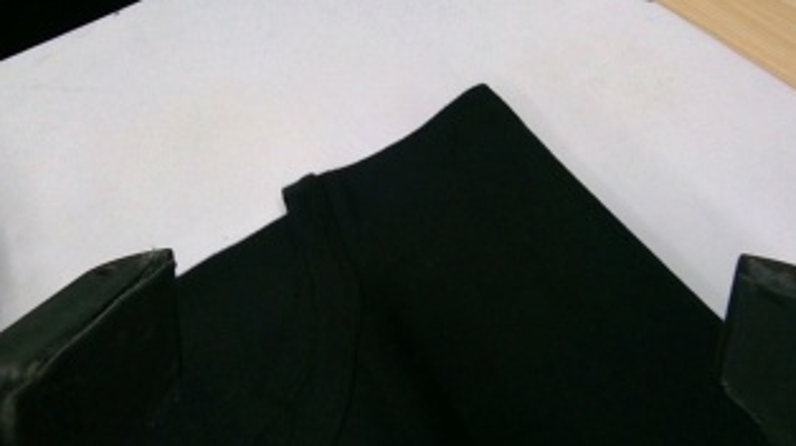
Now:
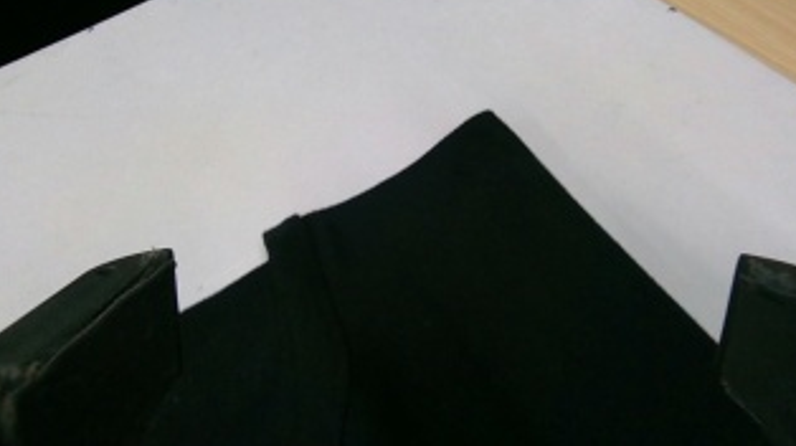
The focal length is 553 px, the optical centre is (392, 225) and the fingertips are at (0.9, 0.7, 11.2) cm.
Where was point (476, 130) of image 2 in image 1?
[473, 101]
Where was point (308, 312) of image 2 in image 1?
[323, 256]
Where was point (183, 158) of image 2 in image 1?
[207, 126]
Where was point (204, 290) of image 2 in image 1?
[228, 238]
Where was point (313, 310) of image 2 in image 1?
[327, 254]
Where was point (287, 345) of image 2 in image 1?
[305, 284]
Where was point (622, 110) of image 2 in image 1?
[603, 87]
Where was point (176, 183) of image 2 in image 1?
[200, 148]
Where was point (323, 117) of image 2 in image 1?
[334, 91]
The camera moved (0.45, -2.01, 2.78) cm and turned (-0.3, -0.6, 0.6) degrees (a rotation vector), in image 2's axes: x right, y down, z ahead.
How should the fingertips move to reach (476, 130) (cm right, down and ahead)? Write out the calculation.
Same point in image 1: (473, 101)
Lens distortion: small
With the camera's turn undone = (473, 101) rotated by (0.3, 0.6, -0.6) degrees = (478, 97)
Disparity in y = 97 - 130 = -33 px
Pixels from centre = 97 - 225 = -128 px
Depth = (focal length × move down - pixels from centre × move ahead) / disparity = (553 × (-2.01) - (-128) × 2.78) / (-33) = (-1111.53 - (-355.84)) / (-33) = -755.69 / (-33) = 22.9 cm
Right of the camera = (x - centre x) × depth / focal length = (476 - 392) × 22.9 / 553 = 3.5 cm
Down from the camera = (y - centre y) × depth / focal length = (130 - 225) × 22.9 / 553 = -3.9 cm
From the fingertips = (right, down, depth) - fingertips = (3.5, -3.9, 22.9) - (0.9, 0.7, 11.2) = (2.6, -4.6, 11.7) cm
Would closing now pinch that exact spot? no
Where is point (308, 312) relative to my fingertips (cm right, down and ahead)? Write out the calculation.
Same point in image 1: (323, 256)
Lens distortion: small
With the camera's turn undone = (323, 256) rotated by (0.3, 0.6, -0.6) degrees = (329, 254)
Disparity in y = 254 - 312 = -58 px
Pixels from centre = 254 - 225 = 29 px
Depth = (focal length × move down - pixels from centre × move ahead) / disparity = (553 × (-2.01) - 29 × 2.78) / (-58) = (-1111.53 - 80.62) / (-58) = -1192.15 / (-58) = 20.6 cm
Right of the camera = (x - centre x) × depth / focal length = (308 - 392) × 20.6 / 553 = -3.1 cm
Down from the camera = (y - centre y) × depth / focal length = (312 - 225) × 20.6 / 553 = 3.2 cm
From the fingertips = (right, down, depth) - fingertips = (-3.1, 3.2, 20.6) - (0.9, 0.7, 11.2) = (-4.0, 2.5, 9.4) cm
Would closing now pinch that exact spot? no
